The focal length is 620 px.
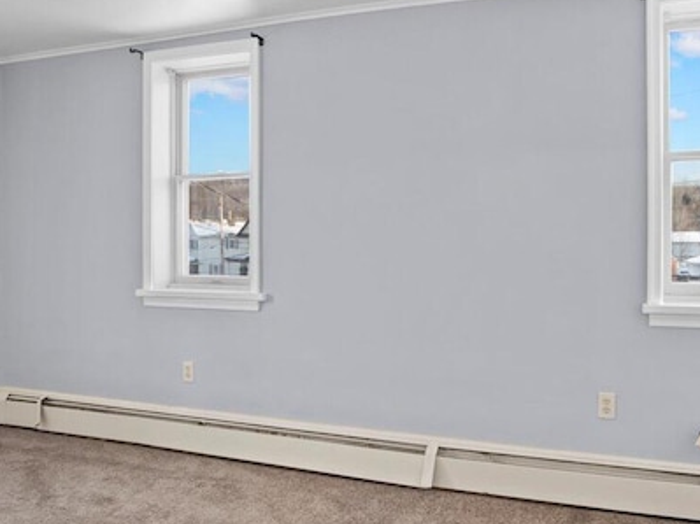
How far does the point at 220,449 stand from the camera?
3.60 m

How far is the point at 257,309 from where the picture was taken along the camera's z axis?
355 cm

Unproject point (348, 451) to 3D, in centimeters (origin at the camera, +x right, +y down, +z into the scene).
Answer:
(0, 98, 328)

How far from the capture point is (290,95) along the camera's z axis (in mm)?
3446

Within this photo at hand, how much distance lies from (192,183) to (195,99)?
1.76 ft

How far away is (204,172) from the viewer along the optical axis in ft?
12.9

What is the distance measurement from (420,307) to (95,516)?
177 cm

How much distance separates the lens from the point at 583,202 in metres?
2.87

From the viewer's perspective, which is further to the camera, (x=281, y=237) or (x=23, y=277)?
(x=23, y=277)

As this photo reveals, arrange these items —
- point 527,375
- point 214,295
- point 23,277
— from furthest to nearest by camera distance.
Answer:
point 23,277
point 214,295
point 527,375

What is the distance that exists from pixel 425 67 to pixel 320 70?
60cm

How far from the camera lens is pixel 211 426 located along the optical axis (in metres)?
3.64

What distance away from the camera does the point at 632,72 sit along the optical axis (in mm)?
2772

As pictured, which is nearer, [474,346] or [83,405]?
[474,346]

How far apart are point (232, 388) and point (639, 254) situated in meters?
2.31

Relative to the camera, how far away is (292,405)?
349cm

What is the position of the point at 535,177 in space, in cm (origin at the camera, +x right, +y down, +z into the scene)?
(90, -41, 295)

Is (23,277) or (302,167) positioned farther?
(23,277)

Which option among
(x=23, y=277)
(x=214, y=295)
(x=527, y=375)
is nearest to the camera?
(x=527, y=375)

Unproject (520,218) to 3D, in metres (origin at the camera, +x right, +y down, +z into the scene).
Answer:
(0.83, -0.22, 2.98)

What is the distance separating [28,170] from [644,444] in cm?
404

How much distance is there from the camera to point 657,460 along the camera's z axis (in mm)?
2793

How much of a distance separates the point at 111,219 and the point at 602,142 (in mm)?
2938
